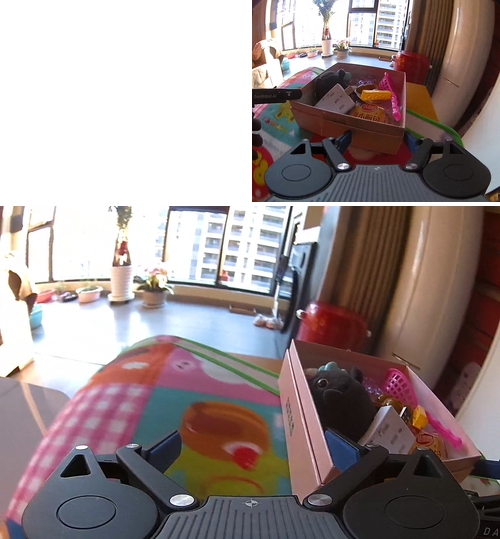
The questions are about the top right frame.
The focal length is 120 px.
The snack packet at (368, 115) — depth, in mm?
Roughly 196 millimeters from the viewpoint.
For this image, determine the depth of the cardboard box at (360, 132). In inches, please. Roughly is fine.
Close to 5 inches.
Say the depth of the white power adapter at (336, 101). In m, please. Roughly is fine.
The camera is 0.20 meters from the white power adapter at (336, 101).
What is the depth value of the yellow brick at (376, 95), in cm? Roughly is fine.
I'd estimate 22 centimeters.
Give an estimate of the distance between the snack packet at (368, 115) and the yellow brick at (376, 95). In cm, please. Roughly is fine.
Around 5 centimeters.
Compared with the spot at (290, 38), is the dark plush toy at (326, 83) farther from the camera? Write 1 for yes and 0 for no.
0
